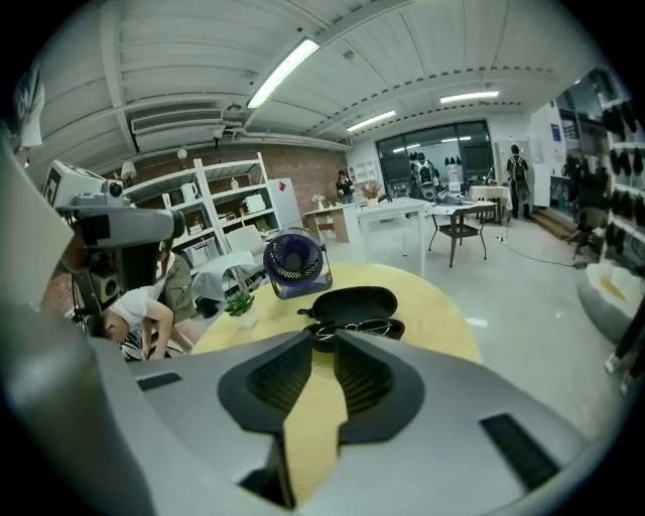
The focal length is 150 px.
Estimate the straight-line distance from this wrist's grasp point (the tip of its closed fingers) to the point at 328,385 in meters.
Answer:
0.149

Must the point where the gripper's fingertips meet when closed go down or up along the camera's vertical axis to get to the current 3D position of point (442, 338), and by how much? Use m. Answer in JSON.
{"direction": "down", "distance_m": 0.078}

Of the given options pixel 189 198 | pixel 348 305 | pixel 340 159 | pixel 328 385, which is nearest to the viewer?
pixel 328 385

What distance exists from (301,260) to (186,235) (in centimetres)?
208.8

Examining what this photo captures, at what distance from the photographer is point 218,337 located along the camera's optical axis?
31.0 centimetres

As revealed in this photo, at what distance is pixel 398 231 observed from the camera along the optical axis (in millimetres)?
1266

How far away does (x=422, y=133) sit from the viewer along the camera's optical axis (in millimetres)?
3216

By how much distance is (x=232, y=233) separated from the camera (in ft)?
6.291

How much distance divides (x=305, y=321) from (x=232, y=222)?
87.34 inches

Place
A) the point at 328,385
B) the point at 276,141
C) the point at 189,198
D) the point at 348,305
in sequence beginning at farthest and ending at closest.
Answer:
the point at 276,141, the point at 189,198, the point at 348,305, the point at 328,385

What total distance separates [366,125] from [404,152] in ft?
4.637

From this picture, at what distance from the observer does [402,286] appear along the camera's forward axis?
1.092ft

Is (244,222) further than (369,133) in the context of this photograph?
No

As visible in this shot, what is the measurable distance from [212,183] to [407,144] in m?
5.170

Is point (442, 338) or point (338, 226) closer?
point (442, 338)

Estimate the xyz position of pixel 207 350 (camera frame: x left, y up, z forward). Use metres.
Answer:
(0.268, -0.222, 0.272)

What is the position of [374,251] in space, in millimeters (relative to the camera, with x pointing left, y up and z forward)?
(-830, 63, 2331)

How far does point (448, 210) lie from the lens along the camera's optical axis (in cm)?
120.1

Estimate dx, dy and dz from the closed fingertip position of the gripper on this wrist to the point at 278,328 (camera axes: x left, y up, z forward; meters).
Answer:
(0.088, -0.106, 0.203)

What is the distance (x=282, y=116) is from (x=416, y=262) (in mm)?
3549

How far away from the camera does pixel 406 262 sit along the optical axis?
1.786 m

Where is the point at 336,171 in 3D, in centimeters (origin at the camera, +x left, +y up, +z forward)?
(-45.1, 264.3, 444.8)

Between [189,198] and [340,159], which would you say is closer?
[189,198]

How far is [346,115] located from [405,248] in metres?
3.095

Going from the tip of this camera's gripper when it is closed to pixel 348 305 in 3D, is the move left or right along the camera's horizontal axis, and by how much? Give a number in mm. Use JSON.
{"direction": "right", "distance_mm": 62}

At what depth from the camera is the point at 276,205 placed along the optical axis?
252.3 centimetres

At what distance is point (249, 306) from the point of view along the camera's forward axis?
314mm
